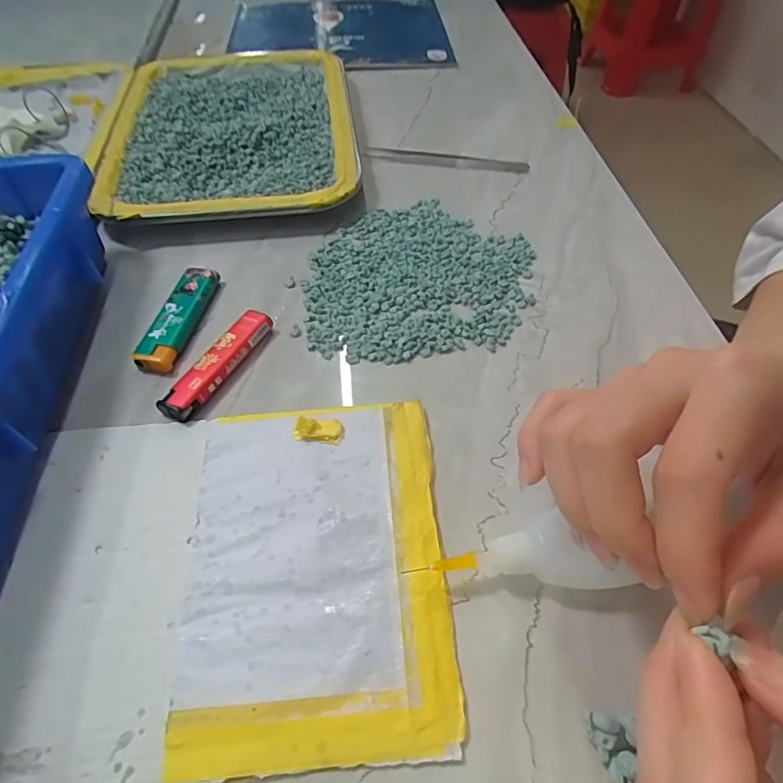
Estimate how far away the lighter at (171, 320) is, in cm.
31.2
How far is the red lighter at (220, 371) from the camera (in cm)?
28.9
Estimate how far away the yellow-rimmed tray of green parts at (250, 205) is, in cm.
44.3
